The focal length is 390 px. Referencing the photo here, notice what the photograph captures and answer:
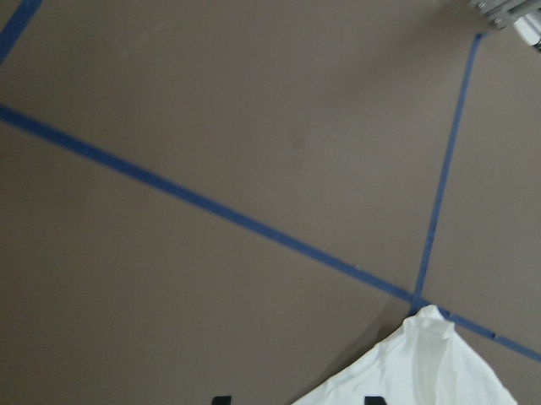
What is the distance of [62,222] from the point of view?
25.9 cm

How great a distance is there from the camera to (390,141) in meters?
0.40

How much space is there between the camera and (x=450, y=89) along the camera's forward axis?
445 millimetres

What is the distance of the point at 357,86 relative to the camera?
384 millimetres

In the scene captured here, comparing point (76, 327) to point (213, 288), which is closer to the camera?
point (76, 327)

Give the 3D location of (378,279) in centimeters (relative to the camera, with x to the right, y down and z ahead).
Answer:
(10.1, 7.1, 37.0)

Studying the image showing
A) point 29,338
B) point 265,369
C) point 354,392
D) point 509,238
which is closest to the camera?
point 29,338

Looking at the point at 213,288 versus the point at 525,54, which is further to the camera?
the point at 525,54

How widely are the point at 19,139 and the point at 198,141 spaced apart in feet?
0.39

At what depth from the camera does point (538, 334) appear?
0.47 metres

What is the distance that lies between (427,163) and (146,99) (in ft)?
0.95

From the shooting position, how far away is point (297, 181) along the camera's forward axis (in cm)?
34.2

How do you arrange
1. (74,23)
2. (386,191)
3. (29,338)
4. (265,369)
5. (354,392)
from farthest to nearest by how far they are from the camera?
(386,191) → (354,392) → (265,369) → (74,23) → (29,338)

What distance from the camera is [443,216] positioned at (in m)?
0.42

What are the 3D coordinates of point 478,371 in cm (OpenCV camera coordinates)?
(22.0, 17.7, 41.4)

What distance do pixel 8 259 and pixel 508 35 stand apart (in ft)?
1.96

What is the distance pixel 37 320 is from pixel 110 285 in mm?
47

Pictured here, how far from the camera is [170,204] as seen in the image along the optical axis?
0.955 feet

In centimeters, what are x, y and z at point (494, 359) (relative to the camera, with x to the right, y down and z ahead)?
(24.6, 17.0, 43.0)

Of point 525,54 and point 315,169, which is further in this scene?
point 525,54

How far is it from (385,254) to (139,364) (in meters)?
0.23

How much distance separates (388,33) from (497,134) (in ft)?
0.63

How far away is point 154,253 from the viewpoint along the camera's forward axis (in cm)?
28.2
